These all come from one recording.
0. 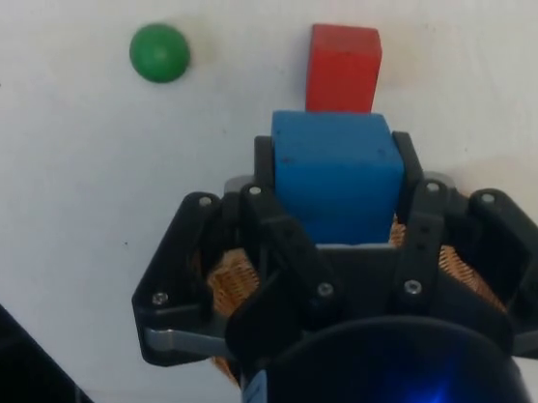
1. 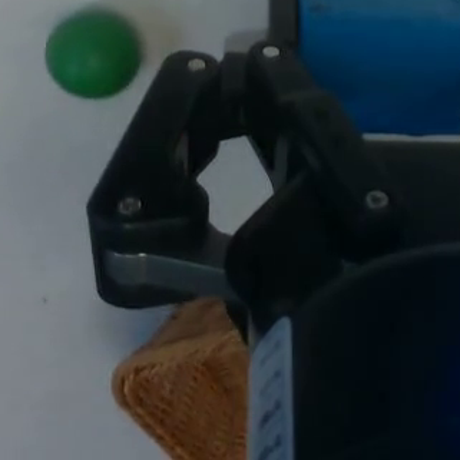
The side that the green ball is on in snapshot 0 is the left.
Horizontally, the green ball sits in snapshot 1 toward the left.
